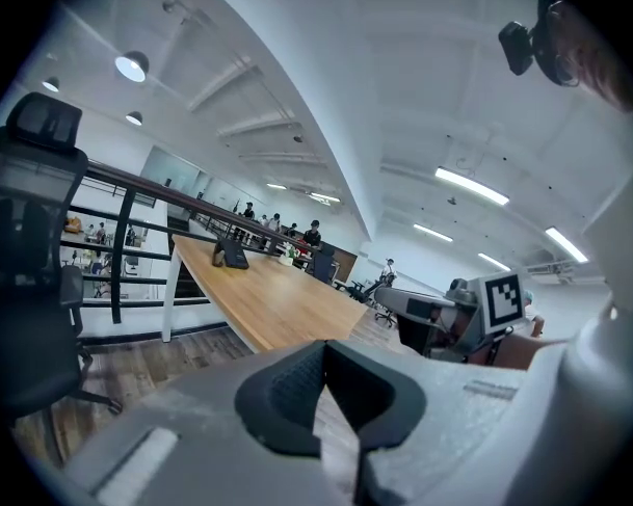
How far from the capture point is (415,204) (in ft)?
14.019

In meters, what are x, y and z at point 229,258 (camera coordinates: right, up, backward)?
(-0.431, -0.023, -0.723)

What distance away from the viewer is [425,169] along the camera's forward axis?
2.888m

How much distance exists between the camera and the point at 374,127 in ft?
7.625

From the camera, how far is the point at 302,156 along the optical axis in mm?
4532

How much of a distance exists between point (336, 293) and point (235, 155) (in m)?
7.554

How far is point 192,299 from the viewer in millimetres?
1110

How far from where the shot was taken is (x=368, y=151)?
2.582m

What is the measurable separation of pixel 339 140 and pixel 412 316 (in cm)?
220.3

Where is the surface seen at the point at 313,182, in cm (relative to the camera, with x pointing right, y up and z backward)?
(-12.8, 280.9, -597.5)

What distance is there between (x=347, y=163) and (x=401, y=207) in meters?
3.617

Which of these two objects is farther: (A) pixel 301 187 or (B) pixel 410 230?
(A) pixel 301 187

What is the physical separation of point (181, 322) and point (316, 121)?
2.161 meters

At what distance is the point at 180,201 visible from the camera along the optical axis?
2.404 feet

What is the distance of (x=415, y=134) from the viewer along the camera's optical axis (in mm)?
2193

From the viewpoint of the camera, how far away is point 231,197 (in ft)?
20.072

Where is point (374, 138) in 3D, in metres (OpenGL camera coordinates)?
(1.087, 2.181, -2.532)

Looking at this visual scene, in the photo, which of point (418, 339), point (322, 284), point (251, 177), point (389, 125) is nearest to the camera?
point (418, 339)

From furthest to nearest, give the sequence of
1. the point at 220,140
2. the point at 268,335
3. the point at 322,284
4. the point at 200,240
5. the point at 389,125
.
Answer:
the point at 220,140
the point at 389,125
the point at 322,284
the point at 200,240
the point at 268,335

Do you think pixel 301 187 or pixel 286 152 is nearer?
pixel 286 152

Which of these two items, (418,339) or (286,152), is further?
(286,152)

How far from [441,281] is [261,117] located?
7.552m

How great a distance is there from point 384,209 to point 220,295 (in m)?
6.124
